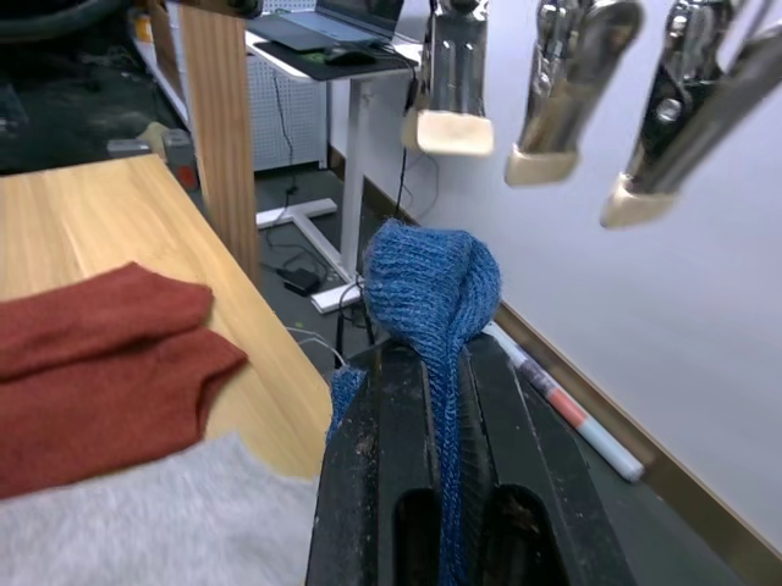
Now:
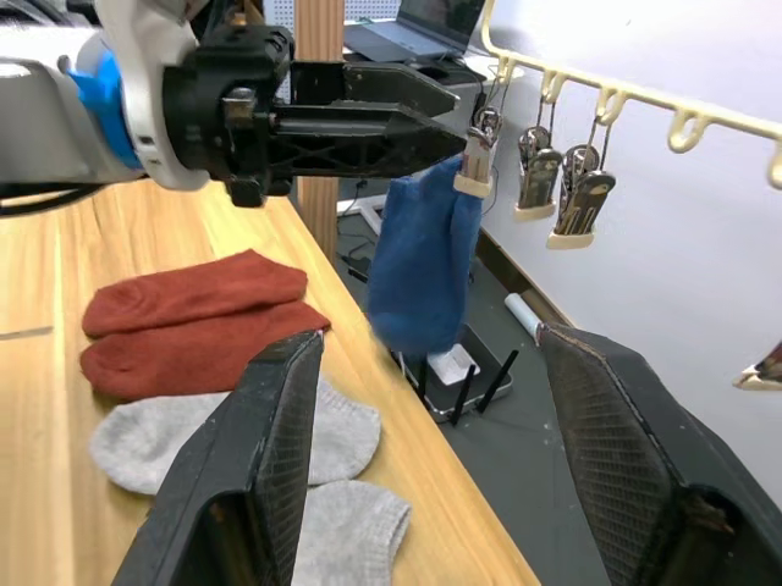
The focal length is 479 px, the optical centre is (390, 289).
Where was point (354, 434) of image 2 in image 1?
[288, 529]
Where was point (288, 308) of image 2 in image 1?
[186, 340]
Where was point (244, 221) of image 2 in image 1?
[126, 224]
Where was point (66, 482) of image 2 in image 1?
out of view
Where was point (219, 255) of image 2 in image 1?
[87, 273]
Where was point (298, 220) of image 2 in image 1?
[201, 219]
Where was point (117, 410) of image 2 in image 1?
out of view
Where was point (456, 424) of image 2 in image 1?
hidden
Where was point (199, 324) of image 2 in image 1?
[46, 376]
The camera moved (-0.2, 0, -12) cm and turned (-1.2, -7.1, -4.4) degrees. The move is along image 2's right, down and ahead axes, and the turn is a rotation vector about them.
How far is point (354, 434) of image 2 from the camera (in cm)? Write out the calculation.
In image 1: (288, 529)
Lens distortion: small
Corrected for the turn = (288, 529) rotated by (1.2, 7.1, 4.4) degrees = (332, 506)
Shift in y = 506 - 434 = 72 px
Pixels from centre = 506 - 289 = 217 px
Depth = (focal length * move down - pixels from centre * move ahead) / shift = (479 * 0 - 217 * (-12)) / 72 = (0 - (-2604)) / 72 = 2604 / 72 = 36.2 cm
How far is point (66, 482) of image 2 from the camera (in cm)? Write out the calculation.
In image 1: out of view, so can't triangulate
Estimated depth ≈ 32.9 cm
